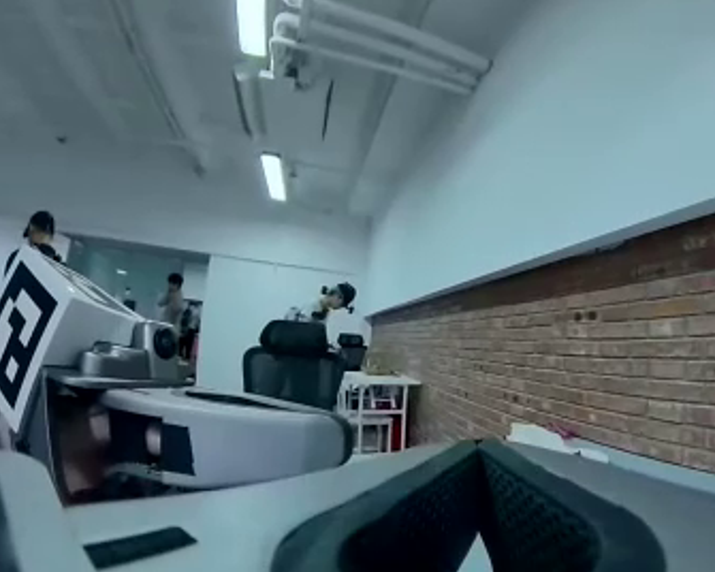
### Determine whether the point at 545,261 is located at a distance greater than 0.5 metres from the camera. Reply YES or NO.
YES.

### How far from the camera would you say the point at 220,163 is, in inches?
Roughly 189.5 inches.

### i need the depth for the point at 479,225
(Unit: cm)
Roughly 160.3 centimetres.

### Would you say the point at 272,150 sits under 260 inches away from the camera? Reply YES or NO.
YES.

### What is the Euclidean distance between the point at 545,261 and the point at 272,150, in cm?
Roughly 338.2 centimetres.

